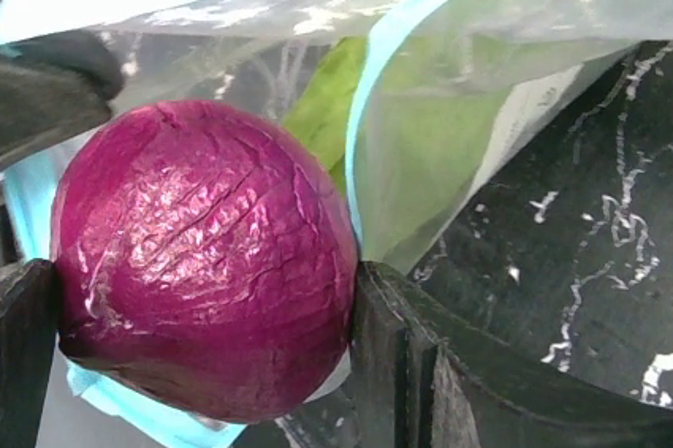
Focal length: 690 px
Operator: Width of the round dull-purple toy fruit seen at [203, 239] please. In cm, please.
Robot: 5.9 centimeters
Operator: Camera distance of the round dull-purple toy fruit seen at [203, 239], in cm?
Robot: 12.6 centimeters
